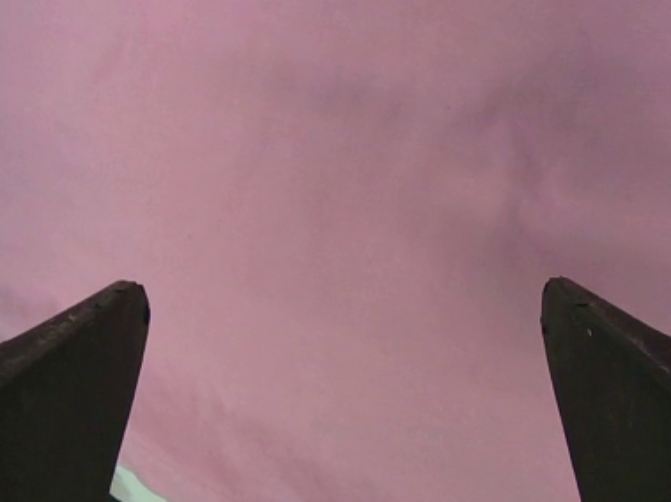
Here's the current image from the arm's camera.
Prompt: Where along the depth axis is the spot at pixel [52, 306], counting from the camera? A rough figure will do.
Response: roughly 36 centimeters

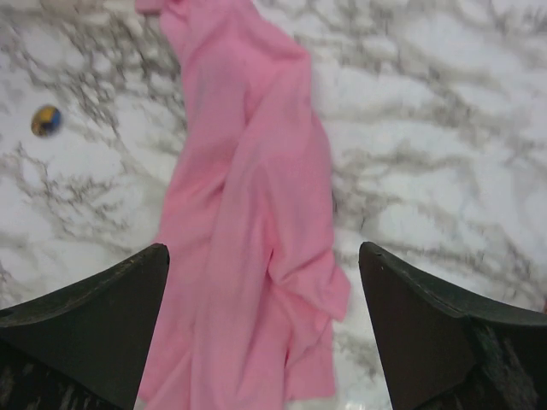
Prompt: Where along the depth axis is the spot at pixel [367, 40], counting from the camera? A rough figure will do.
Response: roughly 39 centimeters

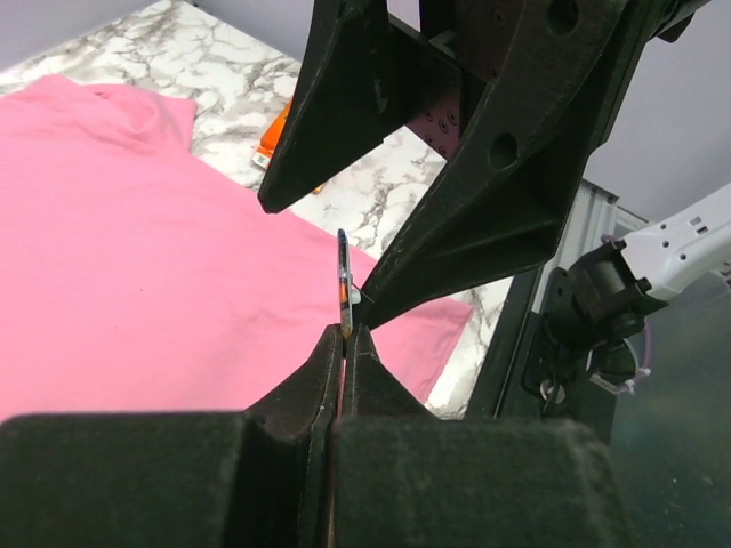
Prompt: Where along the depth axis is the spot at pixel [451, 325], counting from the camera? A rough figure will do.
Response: roughly 53 centimeters

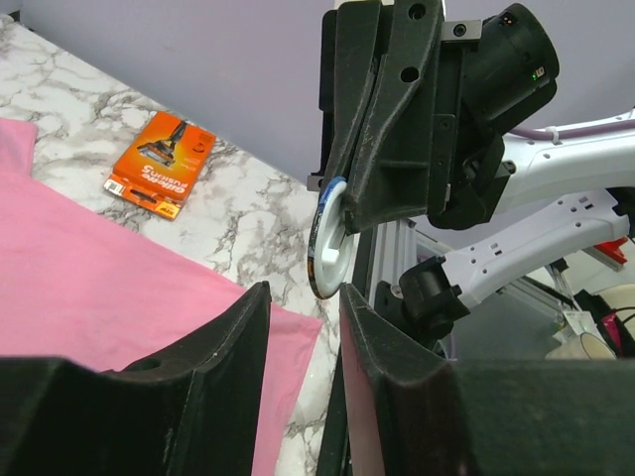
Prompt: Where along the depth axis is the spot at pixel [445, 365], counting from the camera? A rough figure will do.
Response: roughly 4 centimeters

